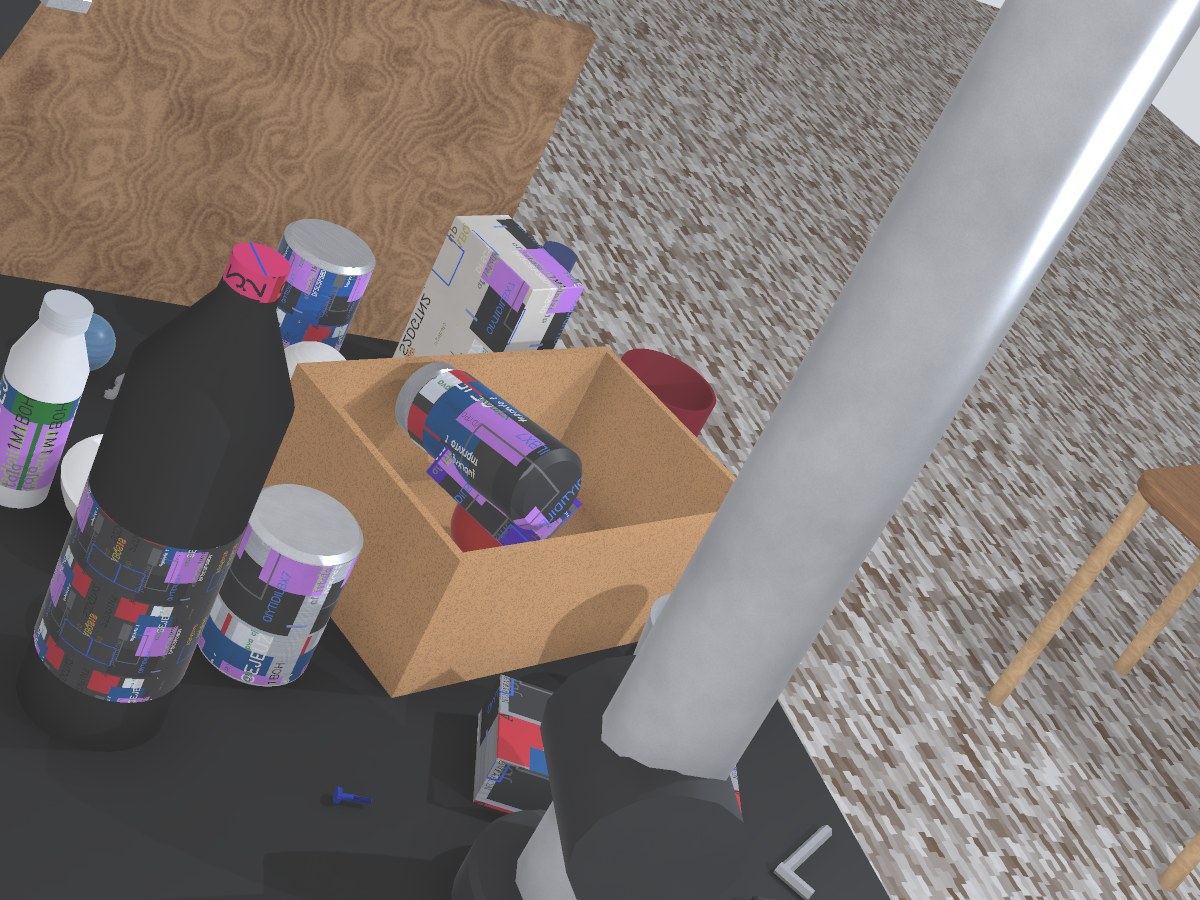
The range from the camera to the jar near (490,444) is 1187 mm.
The range from the camera to the can near (281,585) is 1060 mm.
The range from the camera to the spot at pixel (429,259) is 1818 mm.
